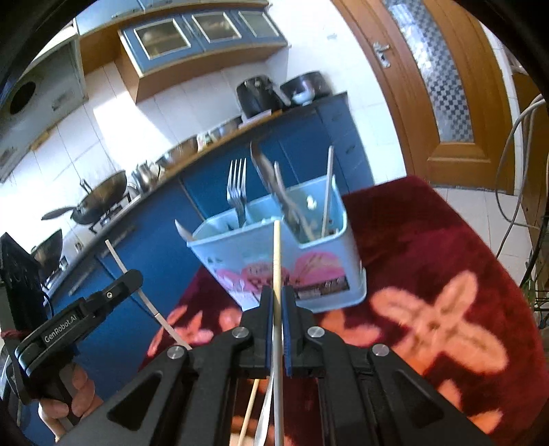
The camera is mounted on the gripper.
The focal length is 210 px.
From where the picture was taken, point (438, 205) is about 0.285 m away.
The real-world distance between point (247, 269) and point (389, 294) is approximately 0.173 m.
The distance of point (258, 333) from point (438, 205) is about 0.370 m.
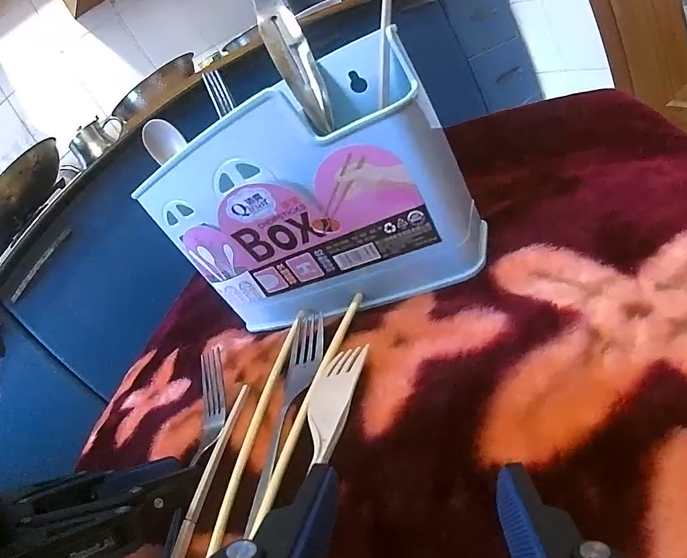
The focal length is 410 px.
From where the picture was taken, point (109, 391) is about 0.648 m away.
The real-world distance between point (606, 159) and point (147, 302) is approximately 0.703 m.
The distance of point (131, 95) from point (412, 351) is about 0.870 m.
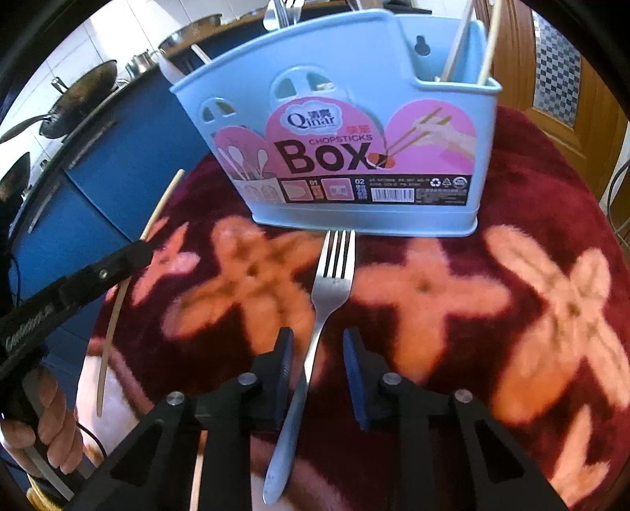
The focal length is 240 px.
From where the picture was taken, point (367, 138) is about 0.107 m away.
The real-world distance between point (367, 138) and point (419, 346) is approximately 0.109 m.
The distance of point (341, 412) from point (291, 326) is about 0.057 m.
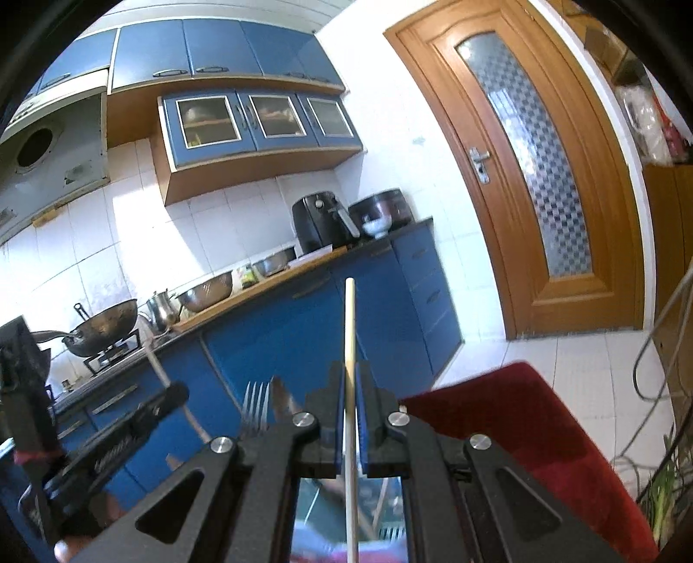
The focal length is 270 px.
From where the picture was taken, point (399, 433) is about 0.074 m away.
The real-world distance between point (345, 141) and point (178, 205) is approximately 0.963 m.
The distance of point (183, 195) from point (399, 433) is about 1.270 m.
